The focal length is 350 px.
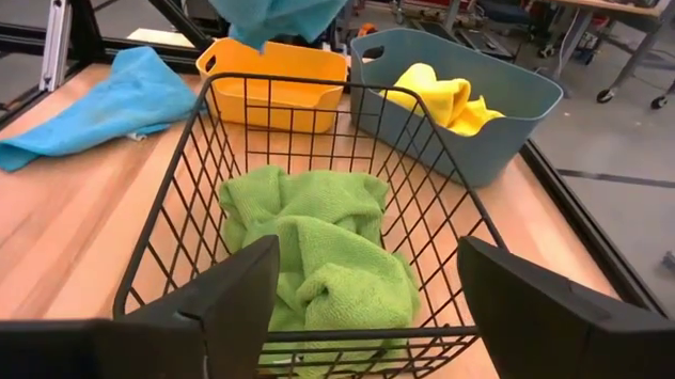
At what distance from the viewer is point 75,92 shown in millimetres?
502

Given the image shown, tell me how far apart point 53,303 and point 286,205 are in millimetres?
200

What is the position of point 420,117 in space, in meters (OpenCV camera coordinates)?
(0.105, -0.090, 0.437)

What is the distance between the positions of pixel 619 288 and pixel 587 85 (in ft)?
11.819

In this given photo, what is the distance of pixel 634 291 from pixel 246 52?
57.9 centimetres

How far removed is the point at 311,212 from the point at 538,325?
0.216m

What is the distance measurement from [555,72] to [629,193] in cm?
164.5

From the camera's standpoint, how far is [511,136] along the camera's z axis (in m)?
0.400

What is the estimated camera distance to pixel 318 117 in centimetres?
48.7

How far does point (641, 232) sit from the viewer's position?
1.717m

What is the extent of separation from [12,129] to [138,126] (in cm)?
14.5

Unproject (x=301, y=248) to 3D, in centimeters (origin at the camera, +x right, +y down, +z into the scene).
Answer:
(-2.7, 4.4, 26.0)

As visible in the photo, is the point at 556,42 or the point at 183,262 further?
the point at 556,42

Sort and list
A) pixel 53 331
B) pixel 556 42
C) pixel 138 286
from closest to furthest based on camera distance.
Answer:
pixel 53 331 < pixel 138 286 < pixel 556 42

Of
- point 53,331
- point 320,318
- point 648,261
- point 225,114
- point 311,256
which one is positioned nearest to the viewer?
point 53,331

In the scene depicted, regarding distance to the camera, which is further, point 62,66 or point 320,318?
point 62,66

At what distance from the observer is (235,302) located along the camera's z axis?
70 millimetres

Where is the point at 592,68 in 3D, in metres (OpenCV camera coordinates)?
(2.619, -1.241, 3.518)

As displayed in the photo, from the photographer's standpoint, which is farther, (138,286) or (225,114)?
(225,114)

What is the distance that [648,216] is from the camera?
1.823 m

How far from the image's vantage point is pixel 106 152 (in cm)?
41.5

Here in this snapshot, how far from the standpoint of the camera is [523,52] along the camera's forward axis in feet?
11.395

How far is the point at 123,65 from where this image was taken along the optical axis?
50.3 cm
